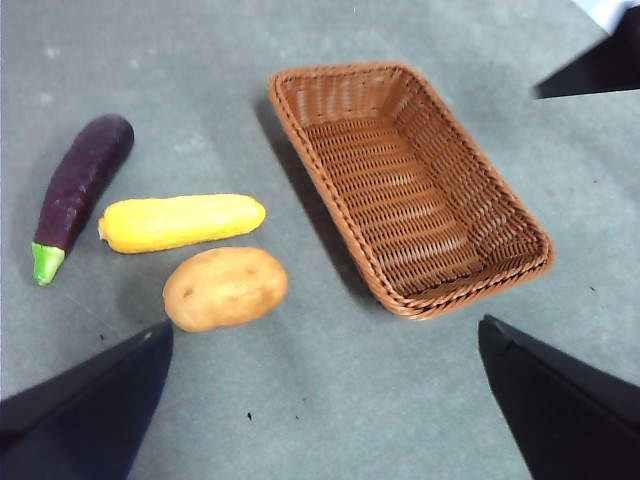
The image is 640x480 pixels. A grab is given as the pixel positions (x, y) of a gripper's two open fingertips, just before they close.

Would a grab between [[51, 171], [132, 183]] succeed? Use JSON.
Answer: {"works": true}

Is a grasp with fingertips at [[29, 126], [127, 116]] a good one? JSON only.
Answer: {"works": false, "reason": "misses"}

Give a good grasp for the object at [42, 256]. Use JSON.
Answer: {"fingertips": [[45, 186], [113, 204]]}

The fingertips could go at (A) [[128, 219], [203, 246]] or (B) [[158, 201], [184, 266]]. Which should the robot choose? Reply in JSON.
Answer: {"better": "B", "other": "too_narrow"}

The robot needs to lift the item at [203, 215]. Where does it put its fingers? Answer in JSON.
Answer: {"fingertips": [[141, 196], [148, 280]]}

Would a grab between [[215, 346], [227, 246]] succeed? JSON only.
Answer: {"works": true}

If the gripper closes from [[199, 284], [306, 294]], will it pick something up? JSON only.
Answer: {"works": false, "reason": "finger_hits_object"}

